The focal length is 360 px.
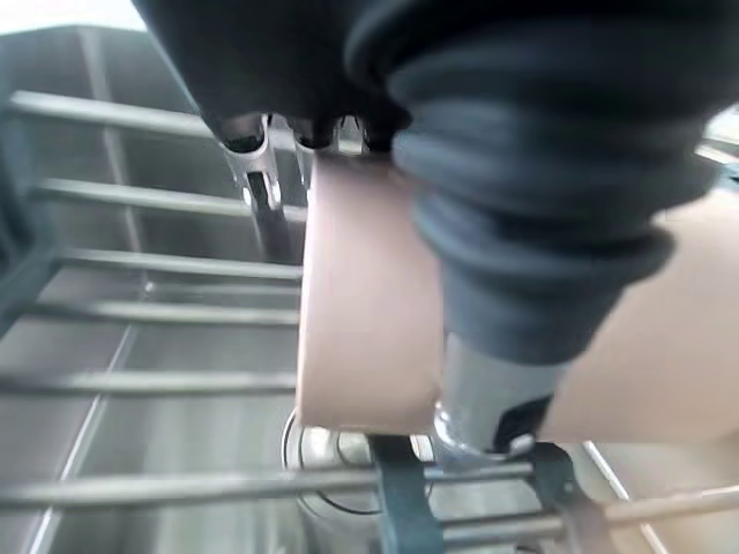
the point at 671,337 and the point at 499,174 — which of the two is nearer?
the point at 499,174

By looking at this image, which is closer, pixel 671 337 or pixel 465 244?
pixel 465 244

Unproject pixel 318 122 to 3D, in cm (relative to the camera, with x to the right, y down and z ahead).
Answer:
(-1.5, -4.4, 9.1)

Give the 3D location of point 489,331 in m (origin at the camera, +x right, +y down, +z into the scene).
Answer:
(0.021, 0.007, 0.067)

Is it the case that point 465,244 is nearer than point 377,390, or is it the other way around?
point 465,244

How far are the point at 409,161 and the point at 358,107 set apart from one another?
2.7 cm

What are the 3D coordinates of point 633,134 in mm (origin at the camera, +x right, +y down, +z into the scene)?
(37, -23, 51)

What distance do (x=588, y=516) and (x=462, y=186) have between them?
0.297 feet

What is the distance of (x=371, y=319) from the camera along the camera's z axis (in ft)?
0.27

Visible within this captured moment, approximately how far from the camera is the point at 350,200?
3.40 inches

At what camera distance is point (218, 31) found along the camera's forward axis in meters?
0.06

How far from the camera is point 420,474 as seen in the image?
0.10 metres

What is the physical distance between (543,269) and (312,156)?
0.262ft

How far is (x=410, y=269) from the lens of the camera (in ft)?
0.26

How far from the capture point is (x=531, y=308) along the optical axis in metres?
0.06

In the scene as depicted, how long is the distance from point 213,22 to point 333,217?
0.04 metres

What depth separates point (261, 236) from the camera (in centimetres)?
13.6

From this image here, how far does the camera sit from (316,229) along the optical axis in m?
0.09

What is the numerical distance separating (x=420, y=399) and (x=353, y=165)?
0.06 meters

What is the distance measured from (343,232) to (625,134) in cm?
5.4

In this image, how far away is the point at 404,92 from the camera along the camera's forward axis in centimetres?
6.1
